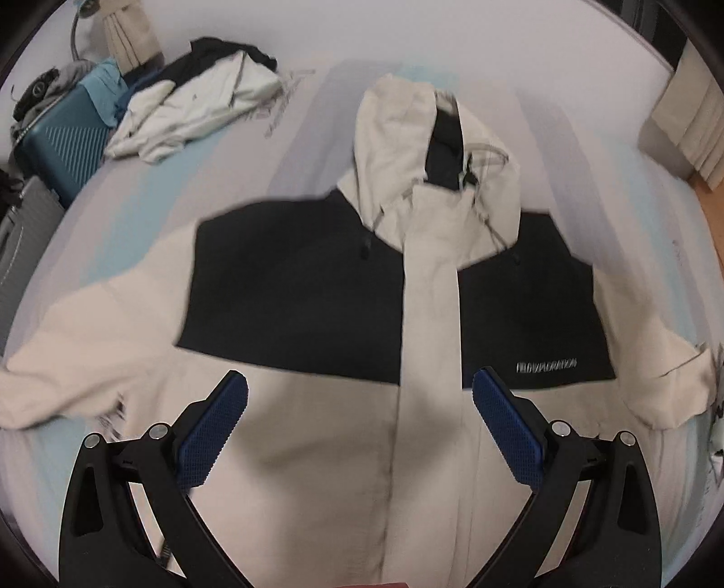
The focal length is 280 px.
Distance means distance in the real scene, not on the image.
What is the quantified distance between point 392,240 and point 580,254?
0.27 meters

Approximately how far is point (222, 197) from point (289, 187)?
3.71 inches

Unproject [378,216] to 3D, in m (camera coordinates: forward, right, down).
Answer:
(0.281, 0.019, -0.083)

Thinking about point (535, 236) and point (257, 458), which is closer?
point (257, 458)

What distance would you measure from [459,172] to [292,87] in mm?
397

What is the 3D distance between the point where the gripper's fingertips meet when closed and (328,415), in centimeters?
8.8

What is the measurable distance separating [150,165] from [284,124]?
0.28m

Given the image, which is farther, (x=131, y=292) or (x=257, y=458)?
(x=131, y=292)

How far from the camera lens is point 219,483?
0.16 metres

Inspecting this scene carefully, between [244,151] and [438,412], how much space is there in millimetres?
438

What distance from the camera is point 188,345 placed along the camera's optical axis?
0.21m

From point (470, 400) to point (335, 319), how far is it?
13.2cm

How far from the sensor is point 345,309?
236 millimetres

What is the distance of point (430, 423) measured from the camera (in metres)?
0.19

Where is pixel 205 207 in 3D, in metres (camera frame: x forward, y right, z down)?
(0.313, -0.203, -0.118)

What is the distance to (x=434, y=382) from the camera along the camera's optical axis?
0.686ft

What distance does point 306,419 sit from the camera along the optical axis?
19.2 centimetres

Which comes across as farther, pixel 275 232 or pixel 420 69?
pixel 420 69

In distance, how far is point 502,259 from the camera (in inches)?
10.14

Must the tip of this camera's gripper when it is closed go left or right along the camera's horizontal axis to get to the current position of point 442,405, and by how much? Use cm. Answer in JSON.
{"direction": "right", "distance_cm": 6.6}

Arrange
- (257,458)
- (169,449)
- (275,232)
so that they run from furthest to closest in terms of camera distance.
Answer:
(275,232) > (257,458) > (169,449)

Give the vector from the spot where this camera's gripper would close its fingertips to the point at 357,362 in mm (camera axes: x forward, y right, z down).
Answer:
(85, -1, 17)

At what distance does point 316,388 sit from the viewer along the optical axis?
204 millimetres

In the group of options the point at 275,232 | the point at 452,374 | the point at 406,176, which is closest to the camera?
the point at 452,374

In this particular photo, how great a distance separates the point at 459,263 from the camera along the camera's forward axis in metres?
0.26

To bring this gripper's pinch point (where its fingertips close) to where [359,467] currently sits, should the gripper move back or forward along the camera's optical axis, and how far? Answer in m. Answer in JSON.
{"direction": "forward", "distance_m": 0.046}

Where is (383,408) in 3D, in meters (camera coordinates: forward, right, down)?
(0.199, 0.018, 0.085)
